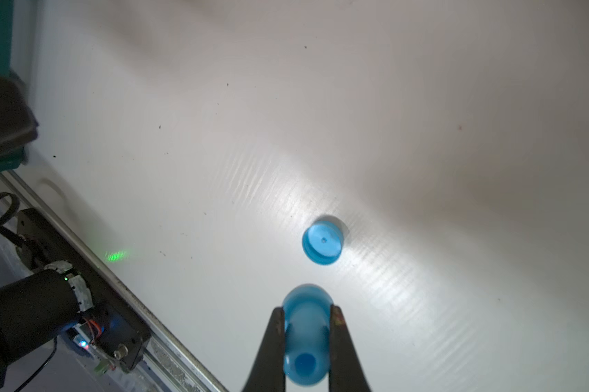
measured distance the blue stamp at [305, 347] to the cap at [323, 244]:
7 cm
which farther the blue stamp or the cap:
The cap
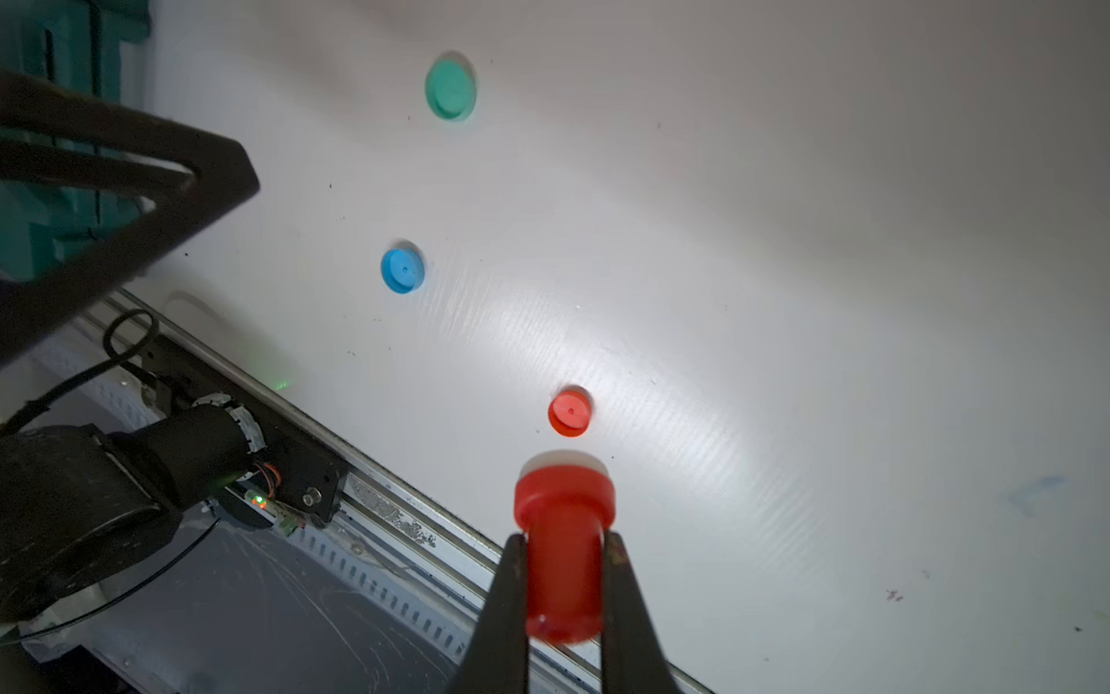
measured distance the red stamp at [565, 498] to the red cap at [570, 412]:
14 cm
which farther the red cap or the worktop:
The red cap
